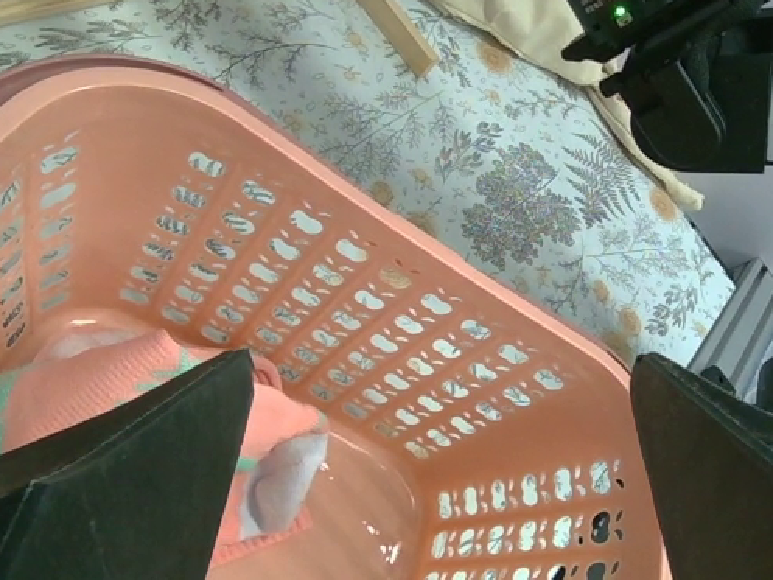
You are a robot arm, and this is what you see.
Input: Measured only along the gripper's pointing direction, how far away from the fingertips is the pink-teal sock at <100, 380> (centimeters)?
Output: 4.2 centimeters or so.
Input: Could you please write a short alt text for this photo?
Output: A robot gripper's view over a plastic basket with a knitted item inside, on a botanical-print surface.
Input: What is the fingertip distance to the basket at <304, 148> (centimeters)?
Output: Close to 13.5 centimeters.
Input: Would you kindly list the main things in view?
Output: Basket, knitted item, patterned surface, gripper fingers, black device, beige fabric, wooden pieces
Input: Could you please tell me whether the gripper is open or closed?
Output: The gripper is open, with its two fingers spread wide apart.
